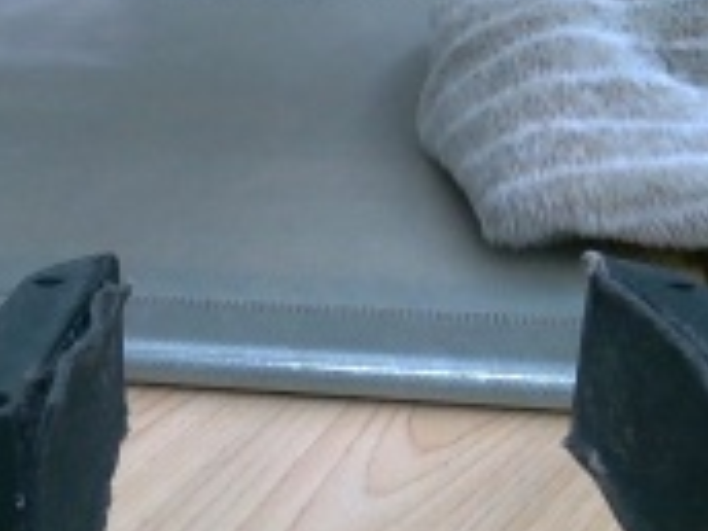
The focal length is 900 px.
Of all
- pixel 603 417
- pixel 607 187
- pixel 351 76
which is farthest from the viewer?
pixel 351 76

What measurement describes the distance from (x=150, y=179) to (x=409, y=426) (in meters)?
0.121

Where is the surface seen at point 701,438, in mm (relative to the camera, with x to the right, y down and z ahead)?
(30, 15, 80)

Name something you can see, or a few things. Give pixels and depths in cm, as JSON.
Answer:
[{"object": "towel", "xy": [652, 88], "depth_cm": 23.6}]

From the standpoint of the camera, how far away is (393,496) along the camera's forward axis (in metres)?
0.178

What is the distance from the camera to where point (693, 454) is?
82mm

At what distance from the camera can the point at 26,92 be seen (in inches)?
12.22

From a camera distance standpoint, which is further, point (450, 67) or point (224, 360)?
point (450, 67)

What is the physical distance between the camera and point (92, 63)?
0.331 metres

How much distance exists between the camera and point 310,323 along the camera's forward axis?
0.214 m

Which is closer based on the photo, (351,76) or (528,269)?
(528,269)

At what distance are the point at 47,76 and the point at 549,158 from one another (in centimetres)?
19.1

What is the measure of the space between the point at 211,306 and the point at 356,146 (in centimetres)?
8.8

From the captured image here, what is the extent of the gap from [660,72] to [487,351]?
0.311ft

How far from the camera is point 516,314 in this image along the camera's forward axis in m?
0.220

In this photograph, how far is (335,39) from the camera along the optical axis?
347 millimetres

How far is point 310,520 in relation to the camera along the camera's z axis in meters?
0.172

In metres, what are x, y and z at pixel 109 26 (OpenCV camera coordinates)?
(-0.100, -0.097, 0.357)
